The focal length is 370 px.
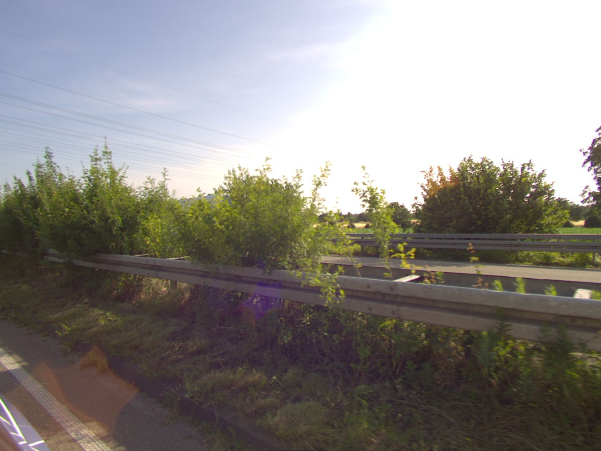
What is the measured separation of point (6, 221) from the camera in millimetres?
11345

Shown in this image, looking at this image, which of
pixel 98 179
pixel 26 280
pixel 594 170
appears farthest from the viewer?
pixel 594 170

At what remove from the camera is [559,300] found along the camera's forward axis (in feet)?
7.44

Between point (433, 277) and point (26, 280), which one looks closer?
point (433, 277)

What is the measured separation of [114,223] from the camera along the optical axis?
21.7 feet

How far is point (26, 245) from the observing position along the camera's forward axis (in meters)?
9.58

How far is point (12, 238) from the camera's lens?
33.3ft

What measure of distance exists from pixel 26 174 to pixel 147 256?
638cm

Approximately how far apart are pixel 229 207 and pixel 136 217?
3343 millimetres

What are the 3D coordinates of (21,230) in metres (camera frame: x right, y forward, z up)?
(-7.12, 9.64, -0.14)

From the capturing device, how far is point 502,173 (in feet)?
47.8

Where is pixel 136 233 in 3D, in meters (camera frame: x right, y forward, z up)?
(-2.65, 6.10, -0.12)

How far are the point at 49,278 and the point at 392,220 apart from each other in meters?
9.23

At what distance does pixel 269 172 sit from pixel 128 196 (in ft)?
13.7

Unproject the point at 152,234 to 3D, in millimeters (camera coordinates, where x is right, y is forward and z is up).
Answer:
(-2336, 5960, -135)

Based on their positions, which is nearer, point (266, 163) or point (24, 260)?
point (266, 163)

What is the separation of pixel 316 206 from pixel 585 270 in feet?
31.0

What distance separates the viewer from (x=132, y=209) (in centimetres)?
678

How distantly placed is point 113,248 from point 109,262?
0.93ft

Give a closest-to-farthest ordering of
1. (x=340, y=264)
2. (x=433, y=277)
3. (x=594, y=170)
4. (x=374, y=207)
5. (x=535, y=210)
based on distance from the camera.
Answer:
(x=433, y=277) < (x=374, y=207) < (x=340, y=264) < (x=535, y=210) < (x=594, y=170)

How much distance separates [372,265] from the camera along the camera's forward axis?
4.06m

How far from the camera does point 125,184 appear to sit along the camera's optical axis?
7714 mm

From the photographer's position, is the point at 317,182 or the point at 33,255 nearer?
the point at 317,182
